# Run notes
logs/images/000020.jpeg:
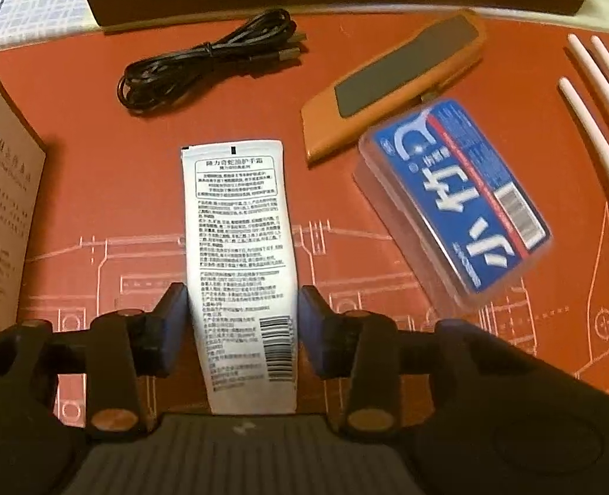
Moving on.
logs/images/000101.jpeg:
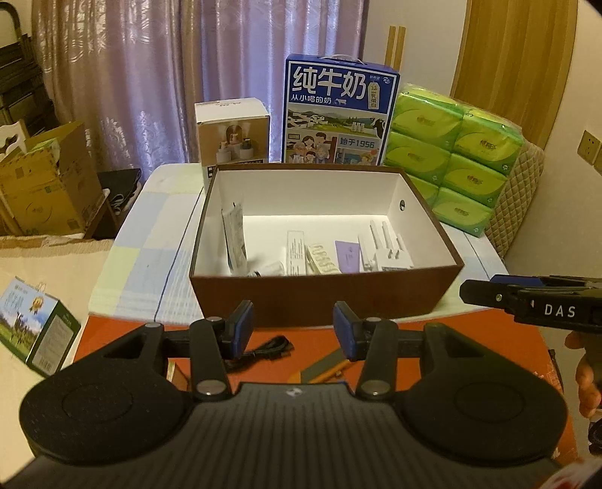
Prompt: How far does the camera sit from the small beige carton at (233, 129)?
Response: 46.2 centimetres

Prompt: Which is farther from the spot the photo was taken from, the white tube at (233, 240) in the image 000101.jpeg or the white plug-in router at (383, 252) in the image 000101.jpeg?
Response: The white plug-in router

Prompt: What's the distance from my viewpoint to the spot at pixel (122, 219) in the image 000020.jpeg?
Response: 17.9 centimetres

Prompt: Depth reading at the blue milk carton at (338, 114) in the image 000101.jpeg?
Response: 52.8 centimetres

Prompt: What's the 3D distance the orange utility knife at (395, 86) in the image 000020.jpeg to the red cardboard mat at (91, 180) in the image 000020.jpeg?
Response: 15.0 centimetres

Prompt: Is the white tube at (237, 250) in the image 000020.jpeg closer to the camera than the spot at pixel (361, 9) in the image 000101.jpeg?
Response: Yep

